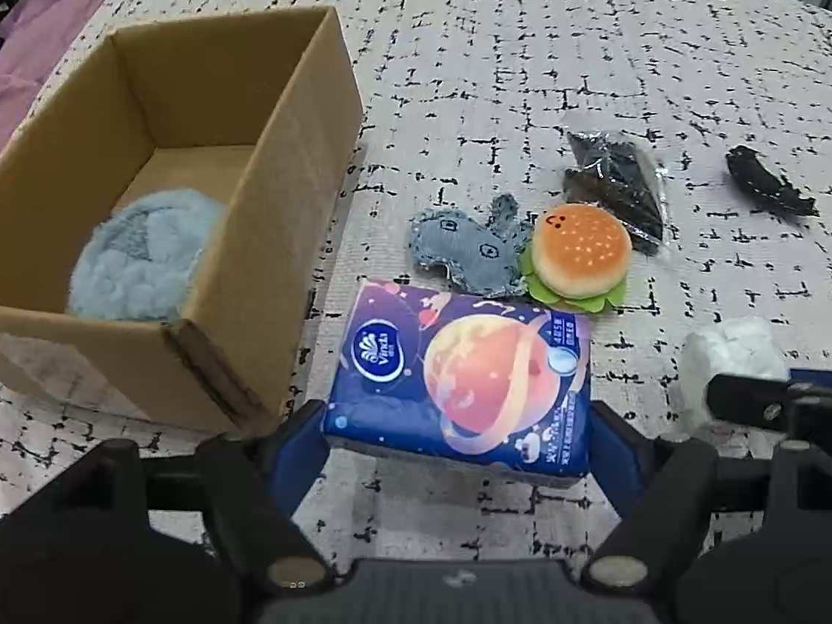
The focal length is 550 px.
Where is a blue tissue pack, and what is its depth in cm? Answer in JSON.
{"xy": [463, 378], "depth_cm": 14.1}
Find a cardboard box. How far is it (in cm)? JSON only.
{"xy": [245, 111], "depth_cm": 30.4}
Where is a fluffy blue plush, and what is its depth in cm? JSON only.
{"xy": [134, 271], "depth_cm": 18.2}
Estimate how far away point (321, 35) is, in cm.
23.4
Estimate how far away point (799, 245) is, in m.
0.297
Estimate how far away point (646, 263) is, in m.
0.283
